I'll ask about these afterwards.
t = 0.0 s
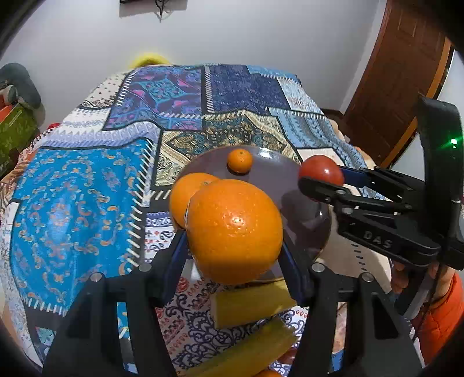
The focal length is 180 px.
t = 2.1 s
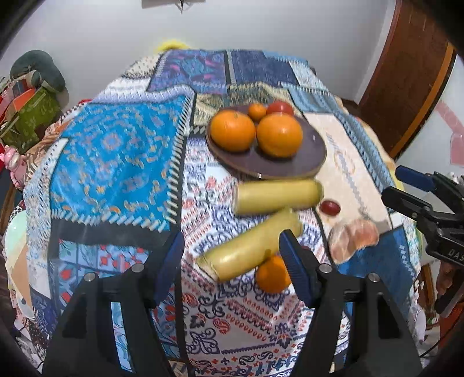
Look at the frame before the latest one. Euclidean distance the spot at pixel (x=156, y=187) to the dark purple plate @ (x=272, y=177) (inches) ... 6.2
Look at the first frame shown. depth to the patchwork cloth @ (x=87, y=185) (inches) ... 6.8
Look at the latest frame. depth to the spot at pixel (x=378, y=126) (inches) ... 56.3
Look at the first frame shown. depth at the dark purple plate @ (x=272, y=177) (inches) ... 9.8
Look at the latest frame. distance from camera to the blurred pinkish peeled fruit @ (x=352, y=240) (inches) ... 6.8
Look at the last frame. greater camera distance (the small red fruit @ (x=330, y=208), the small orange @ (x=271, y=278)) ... small red fruit
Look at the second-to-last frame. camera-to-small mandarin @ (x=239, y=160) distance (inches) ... 9.2
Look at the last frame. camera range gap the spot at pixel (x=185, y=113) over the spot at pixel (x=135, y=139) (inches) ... 2.0
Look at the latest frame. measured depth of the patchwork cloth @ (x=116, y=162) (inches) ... 8.3
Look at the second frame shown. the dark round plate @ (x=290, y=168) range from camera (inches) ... 9.5
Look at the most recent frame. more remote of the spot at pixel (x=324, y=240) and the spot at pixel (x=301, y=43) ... spot at pixel (x=301, y=43)
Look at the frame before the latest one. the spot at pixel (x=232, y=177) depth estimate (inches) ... 9.5
